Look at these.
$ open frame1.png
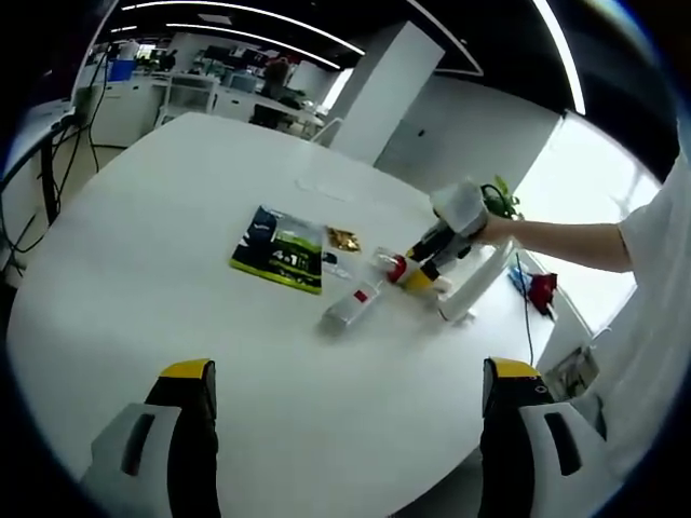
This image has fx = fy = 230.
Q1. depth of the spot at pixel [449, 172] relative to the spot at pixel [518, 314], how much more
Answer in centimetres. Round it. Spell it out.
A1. Two hundred three centimetres

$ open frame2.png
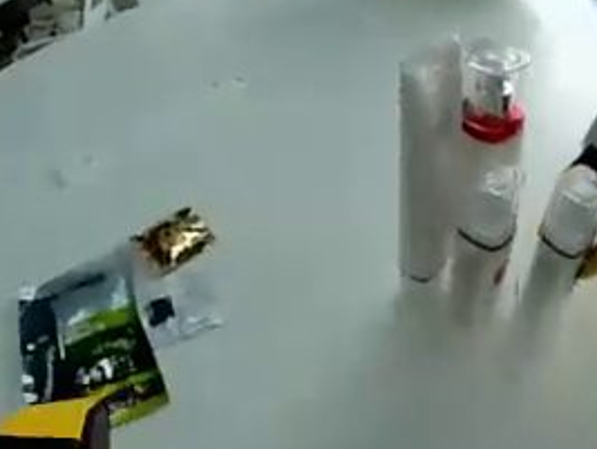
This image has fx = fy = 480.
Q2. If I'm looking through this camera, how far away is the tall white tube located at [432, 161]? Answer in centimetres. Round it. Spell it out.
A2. Twenty-three centimetres

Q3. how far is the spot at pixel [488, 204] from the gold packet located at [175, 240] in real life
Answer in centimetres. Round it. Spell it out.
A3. Twenty-seven centimetres

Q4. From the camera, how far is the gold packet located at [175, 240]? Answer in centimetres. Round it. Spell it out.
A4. Forty centimetres

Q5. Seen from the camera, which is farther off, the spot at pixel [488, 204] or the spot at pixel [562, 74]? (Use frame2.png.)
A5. The spot at pixel [562, 74]

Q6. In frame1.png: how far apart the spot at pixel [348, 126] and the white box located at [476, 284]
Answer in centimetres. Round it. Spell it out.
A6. Two hundred eighty centimetres

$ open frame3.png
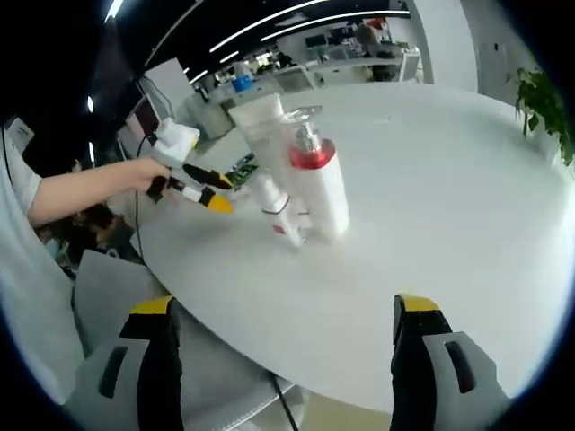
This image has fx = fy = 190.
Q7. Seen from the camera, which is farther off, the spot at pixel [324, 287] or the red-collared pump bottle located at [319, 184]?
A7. The spot at pixel [324, 287]

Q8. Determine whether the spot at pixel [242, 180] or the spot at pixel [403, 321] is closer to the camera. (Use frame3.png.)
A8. The spot at pixel [403, 321]

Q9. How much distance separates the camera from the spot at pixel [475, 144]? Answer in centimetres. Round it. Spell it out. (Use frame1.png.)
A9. Two hundred thirty-five centimetres

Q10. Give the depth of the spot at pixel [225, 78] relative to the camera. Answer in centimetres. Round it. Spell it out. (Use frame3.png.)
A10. Four hundred eight centimetres

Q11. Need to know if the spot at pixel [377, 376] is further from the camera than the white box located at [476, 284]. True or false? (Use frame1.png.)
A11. False

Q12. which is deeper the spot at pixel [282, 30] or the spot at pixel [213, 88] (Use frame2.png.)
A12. The spot at pixel [282, 30]

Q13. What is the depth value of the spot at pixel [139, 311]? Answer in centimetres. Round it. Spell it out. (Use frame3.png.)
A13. Seven centimetres

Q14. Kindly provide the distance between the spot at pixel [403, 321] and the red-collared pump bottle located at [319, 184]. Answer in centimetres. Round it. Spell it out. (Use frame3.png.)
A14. Fourteen centimetres

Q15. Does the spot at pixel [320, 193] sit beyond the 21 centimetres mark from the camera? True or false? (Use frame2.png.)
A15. True

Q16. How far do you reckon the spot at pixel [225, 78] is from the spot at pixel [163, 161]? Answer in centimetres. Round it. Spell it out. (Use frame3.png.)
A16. Five hundred fifty-two centimetres

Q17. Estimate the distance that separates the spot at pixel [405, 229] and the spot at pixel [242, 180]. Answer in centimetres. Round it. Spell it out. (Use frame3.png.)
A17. Thirty-six centimetres

